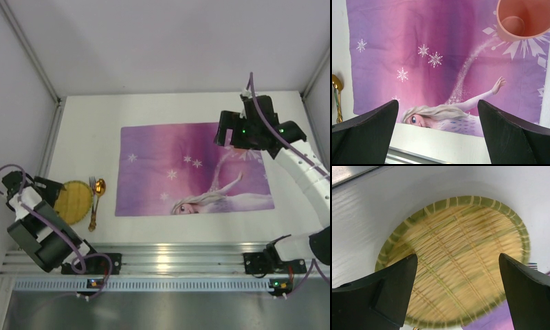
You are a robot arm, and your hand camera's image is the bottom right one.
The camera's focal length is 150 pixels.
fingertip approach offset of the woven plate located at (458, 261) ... 1.2 cm.
